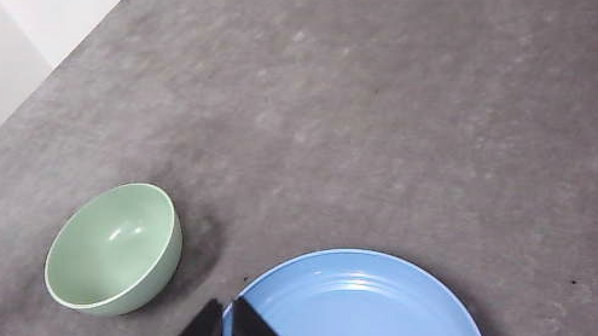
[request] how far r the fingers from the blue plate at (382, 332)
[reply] The blue plate at (382, 332) is 302 mm away.
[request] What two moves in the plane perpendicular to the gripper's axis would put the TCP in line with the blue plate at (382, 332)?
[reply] Move 113 mm to the right and 169 mm down.
